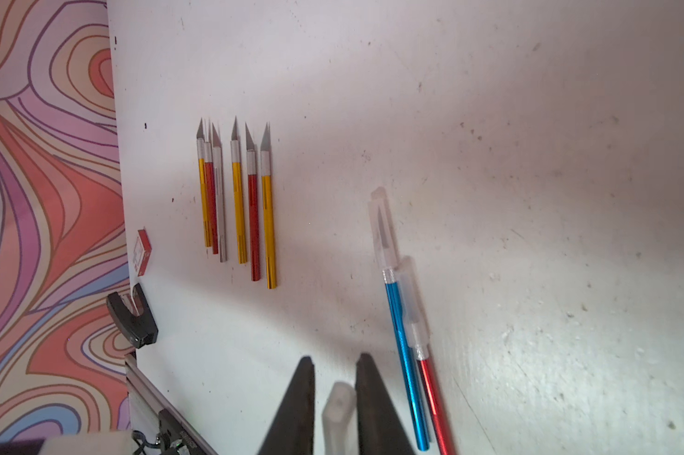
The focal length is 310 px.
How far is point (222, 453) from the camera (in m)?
0.370
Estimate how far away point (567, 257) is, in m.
0.137
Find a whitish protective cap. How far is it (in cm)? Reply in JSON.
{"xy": [385, 250], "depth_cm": 19.2}
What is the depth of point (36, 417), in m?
0.538
